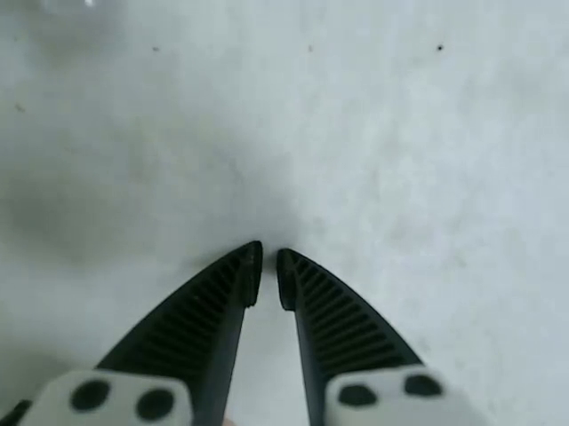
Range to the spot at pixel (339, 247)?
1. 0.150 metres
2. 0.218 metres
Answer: 1
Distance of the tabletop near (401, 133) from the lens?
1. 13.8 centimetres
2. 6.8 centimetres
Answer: 1
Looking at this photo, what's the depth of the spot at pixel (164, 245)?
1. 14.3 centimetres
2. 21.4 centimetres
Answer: 1
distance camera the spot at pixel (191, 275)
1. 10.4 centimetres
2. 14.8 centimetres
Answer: 2
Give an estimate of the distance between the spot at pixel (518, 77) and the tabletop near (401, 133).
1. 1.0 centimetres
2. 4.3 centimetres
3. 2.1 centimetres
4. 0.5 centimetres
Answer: 2
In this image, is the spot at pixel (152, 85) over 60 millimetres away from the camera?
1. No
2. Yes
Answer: 2
